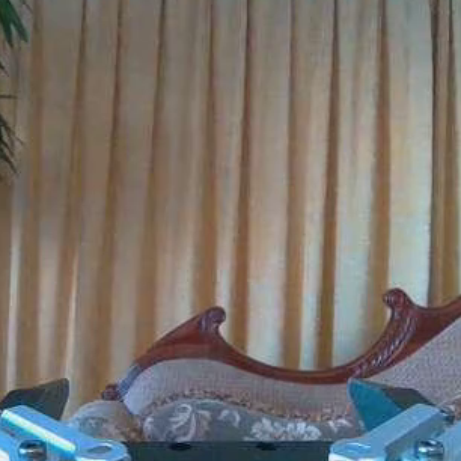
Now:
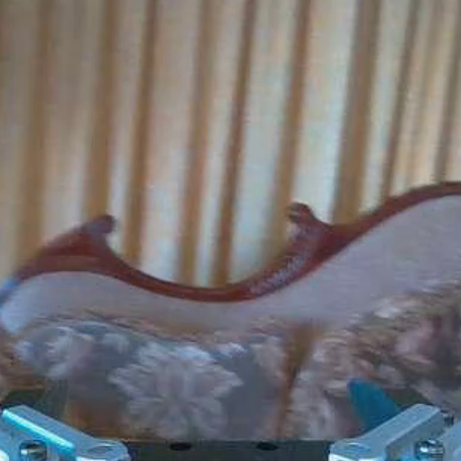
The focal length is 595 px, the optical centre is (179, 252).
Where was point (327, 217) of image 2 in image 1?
[423, 302]
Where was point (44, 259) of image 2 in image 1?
[162, 349]
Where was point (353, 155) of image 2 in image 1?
[444, 246]
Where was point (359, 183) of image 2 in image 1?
[453, 271]
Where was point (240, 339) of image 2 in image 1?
[346, 416]
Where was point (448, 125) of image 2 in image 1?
out of view
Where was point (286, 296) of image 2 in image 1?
[390, 376]
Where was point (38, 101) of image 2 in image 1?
[151, 215]
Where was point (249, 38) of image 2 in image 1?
[335, 148]
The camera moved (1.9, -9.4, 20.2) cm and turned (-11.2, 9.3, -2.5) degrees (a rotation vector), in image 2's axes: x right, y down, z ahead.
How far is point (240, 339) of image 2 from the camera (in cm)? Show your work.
Match in image 1: (346, 416)
Lens distortion: small
Without the rotation = (346, 416) rotated by (11.2, -9.3, 2.5) degrees = (237, 297)
Disparity in y = 297 − 339 = -42 px
Pixels from centre = 297 − 252 = 45 px
Depth = (focal length × move down − pixels from centre × move ahead) ÷ disparity = (595 × (-9.4) − 45 × 20.2) ÷ (-42) = (-5593 − 909) ÷ (-42) = -6502 ÷ (-42) = 154.8 cm
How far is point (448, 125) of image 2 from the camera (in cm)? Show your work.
Match in image 1: out of view, so can't triangulate
Depth ≈ 227.0 cm
